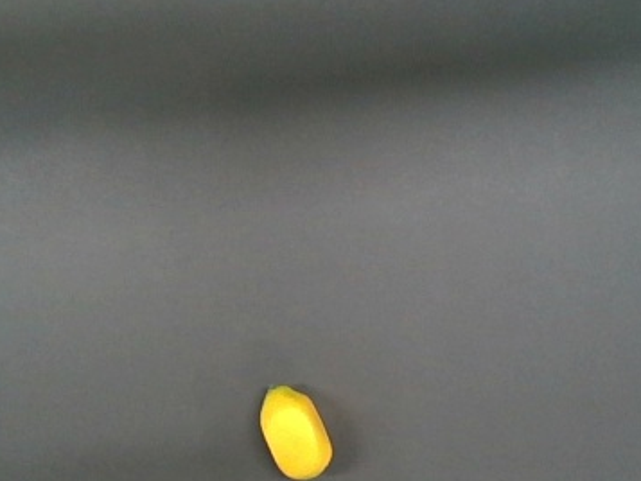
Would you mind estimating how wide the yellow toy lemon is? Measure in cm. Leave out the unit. 4.7
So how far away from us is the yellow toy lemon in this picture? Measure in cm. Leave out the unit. 54.5
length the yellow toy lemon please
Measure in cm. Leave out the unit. 7.7
